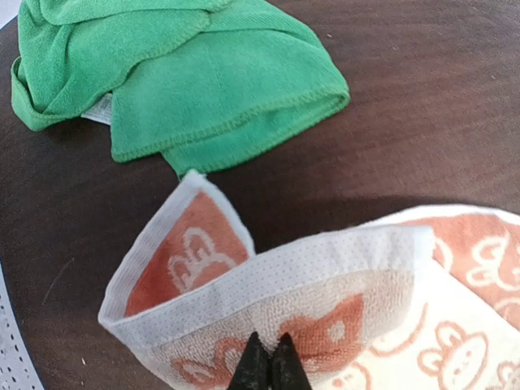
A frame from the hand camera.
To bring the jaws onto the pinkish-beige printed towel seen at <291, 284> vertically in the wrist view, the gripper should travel 1.1 in up.
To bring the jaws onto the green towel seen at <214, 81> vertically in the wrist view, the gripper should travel 3.6 in up.
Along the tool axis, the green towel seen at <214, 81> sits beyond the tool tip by 4.2 in.
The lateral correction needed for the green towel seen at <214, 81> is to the left.
